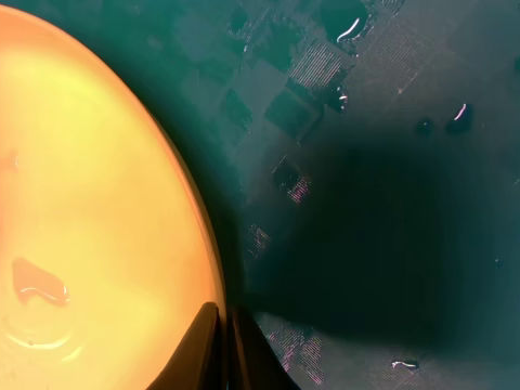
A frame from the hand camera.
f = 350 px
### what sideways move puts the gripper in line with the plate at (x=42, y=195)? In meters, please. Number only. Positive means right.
-0.064

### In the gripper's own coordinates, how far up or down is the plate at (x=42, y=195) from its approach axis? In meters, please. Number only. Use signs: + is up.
0.019

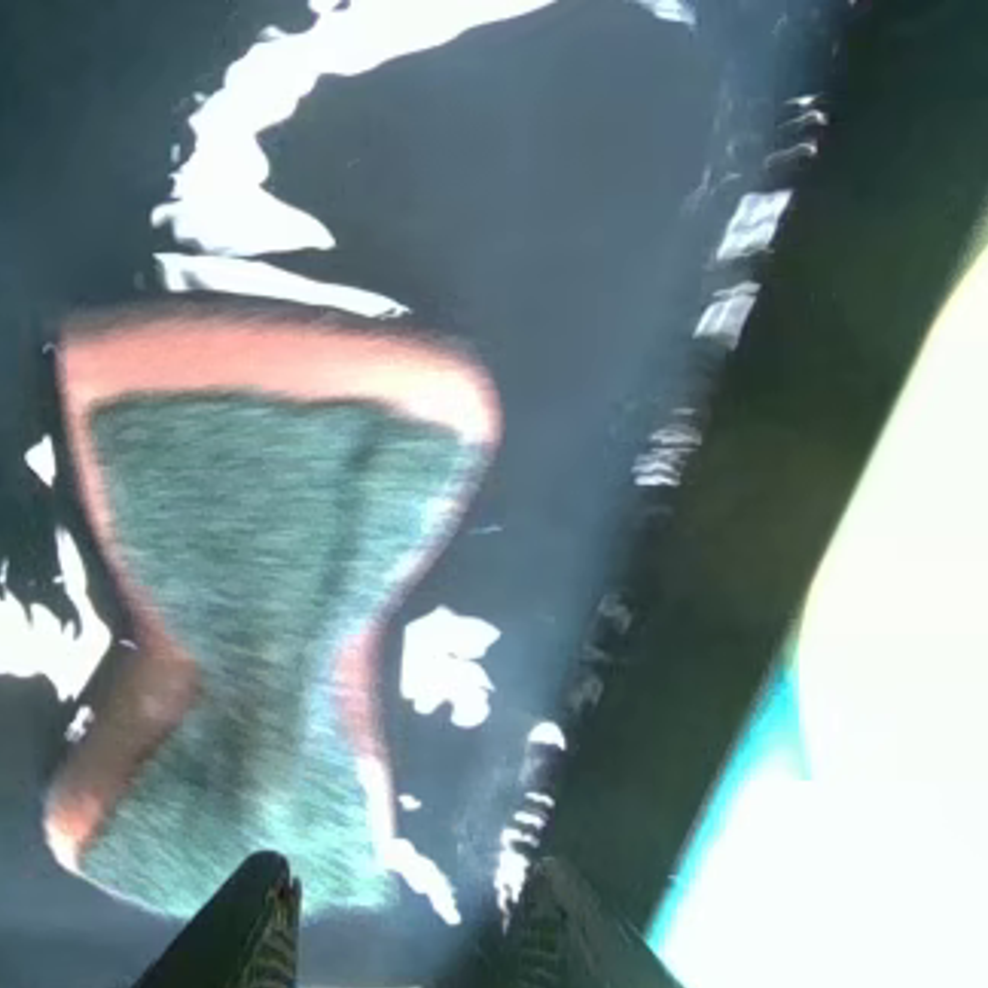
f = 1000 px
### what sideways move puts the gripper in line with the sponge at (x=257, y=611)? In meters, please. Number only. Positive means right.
-0.020

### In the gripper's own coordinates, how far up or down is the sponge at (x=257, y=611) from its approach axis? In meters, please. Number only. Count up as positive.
0.006

